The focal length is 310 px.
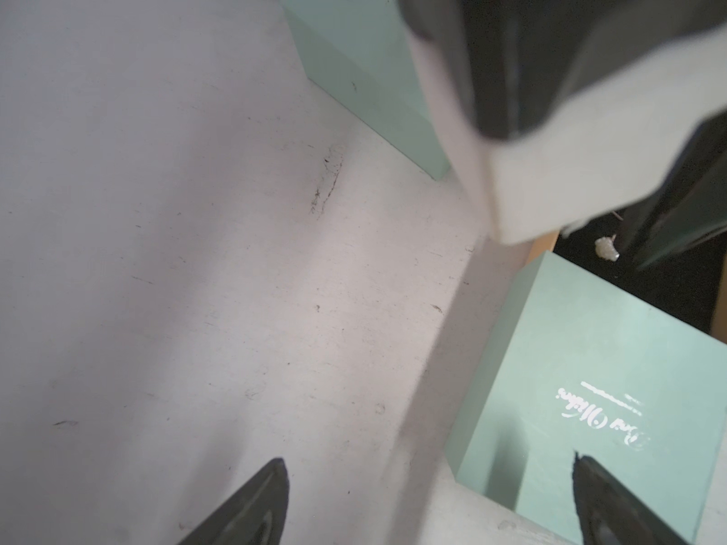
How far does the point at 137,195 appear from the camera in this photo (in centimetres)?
16.5

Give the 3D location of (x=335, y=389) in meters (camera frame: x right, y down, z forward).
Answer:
(-0.012, 0.051, 0.142)

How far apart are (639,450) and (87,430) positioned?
221 mm

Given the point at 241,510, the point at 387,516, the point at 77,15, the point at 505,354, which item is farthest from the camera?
the point at 77,15

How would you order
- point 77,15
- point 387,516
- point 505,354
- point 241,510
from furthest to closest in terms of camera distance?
point 77,15, point 387,516, point 505,354, point 241,510

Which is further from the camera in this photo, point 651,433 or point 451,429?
point 451,429

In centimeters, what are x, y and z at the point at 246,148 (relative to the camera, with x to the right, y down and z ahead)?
(-5.7, -5.8, 16.5)

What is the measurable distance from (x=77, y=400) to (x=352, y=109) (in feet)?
0.578

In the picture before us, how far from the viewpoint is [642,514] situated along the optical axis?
5.6 cm

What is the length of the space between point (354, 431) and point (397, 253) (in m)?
0.080

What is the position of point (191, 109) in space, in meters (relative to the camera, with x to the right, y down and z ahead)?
(-0.085, -0.077, 0.170)

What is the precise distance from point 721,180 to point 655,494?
9.7 cm

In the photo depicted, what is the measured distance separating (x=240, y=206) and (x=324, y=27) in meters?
0.083

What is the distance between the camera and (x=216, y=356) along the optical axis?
149 mm

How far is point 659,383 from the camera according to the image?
9.6 cm

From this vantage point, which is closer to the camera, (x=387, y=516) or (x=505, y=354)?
(x=505, y=354)

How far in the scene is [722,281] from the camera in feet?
0.394

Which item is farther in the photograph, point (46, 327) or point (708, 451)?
point (46, 327)

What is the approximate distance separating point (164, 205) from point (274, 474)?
13.1cm

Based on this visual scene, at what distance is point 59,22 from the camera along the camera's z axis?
184mm

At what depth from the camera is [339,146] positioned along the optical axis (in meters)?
0.162

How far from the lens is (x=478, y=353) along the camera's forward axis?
0.140 m

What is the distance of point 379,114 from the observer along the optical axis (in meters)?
0.146
